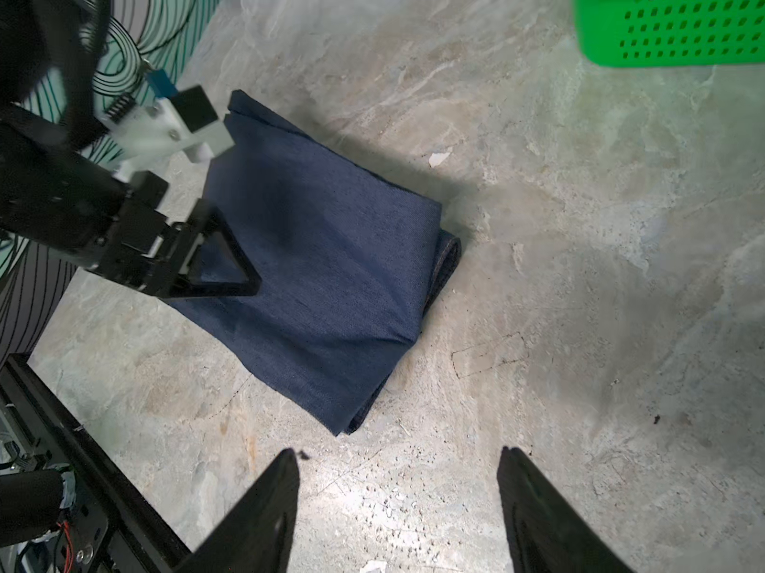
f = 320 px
- Distance, please: fingertips to the green basket at pixel <701, 34>. Report lengths in m. Answer in JSON.
- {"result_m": 0.310}
